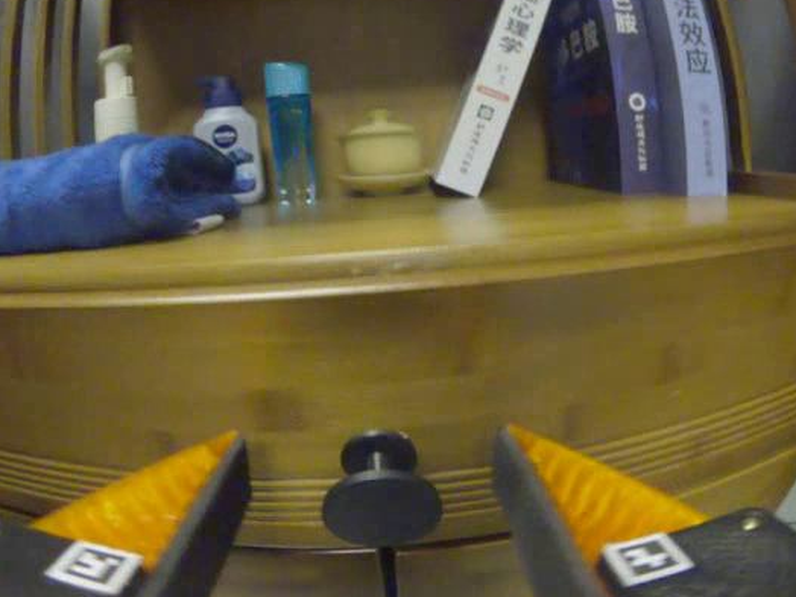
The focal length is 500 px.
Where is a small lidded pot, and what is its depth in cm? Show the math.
Location: (383, 149)
Edge pixels: (342, 151), (424, 151)
Size in the image = 424 − 342 = 82 px
True size ≈ 7.0 cm
Depth = focal length × true size / size in the image = 500 × 7.0 / 82 = 42.7 cm
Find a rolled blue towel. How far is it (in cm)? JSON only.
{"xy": [84, 196], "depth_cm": 21.6}
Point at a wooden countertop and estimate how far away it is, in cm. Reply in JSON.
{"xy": [454, 240], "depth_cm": 17.9}
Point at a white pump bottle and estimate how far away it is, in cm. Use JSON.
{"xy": [116, 93], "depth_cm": 39.7}
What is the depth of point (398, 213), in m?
0.287
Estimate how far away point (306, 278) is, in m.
0.165
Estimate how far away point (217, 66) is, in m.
0.485
